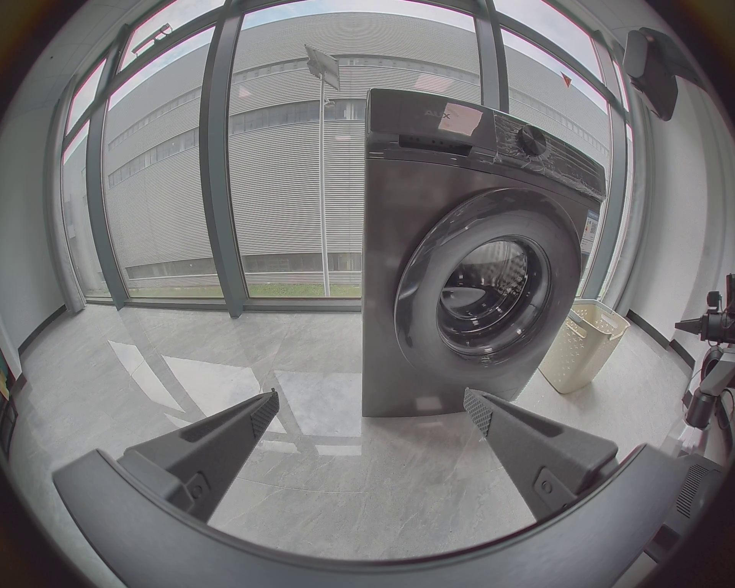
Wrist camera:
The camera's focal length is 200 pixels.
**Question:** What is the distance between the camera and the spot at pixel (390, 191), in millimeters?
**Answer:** 292 millimeters

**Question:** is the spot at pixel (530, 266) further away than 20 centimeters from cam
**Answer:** yes

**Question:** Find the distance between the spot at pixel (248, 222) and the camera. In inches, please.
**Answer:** 39.1 inches

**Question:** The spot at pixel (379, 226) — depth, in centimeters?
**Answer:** 32.1 centimeters

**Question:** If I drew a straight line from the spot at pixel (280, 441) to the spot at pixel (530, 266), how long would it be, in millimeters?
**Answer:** 852 millimeters

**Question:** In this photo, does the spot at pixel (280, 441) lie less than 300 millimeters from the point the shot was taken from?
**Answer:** no

